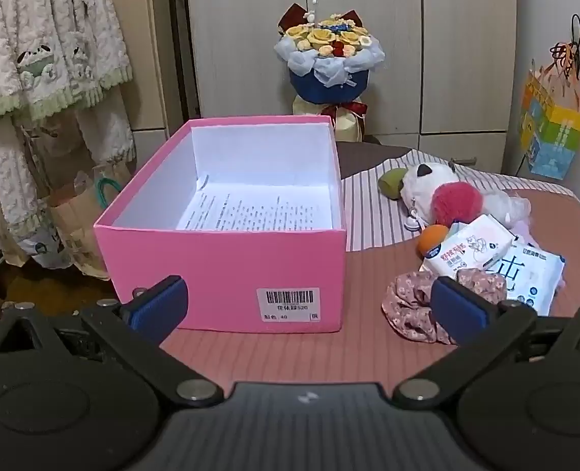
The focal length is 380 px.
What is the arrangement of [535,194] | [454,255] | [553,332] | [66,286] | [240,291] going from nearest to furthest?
1. [553,332]
2. [240,291]
3. [454,255]
4. [535,194]
5. [66,286]

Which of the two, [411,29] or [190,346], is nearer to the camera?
[190,346]

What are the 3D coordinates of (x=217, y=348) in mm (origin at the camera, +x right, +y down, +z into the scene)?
(-63, 100, 319)

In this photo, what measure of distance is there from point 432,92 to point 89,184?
3.791 ft

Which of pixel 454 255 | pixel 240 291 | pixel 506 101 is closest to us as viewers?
pixel 240 291

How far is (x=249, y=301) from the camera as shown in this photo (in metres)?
0.308

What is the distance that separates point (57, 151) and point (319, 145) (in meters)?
1.247

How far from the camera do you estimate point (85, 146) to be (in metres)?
1.268

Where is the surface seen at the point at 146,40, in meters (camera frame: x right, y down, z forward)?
(-0.492, -0.639, 1.091)

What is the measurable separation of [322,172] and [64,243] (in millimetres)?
995

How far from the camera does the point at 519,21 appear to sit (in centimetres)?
96.0

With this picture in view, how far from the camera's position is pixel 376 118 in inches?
44.86

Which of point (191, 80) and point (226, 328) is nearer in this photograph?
point (226, 328)

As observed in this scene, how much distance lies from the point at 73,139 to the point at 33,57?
1.742ft

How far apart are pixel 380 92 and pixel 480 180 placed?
642 mm

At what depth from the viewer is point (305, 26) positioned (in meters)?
0.828

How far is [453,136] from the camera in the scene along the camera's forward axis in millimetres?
1166

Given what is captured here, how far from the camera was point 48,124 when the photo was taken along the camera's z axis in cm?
118.1

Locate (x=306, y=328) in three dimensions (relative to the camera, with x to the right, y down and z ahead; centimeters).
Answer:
(1.3, 8.1, 32.3)

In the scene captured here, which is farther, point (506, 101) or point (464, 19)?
point (506, 101)

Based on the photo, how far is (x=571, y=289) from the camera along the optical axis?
13.03 inches

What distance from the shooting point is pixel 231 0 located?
0.939m

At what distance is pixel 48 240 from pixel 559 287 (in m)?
1.393
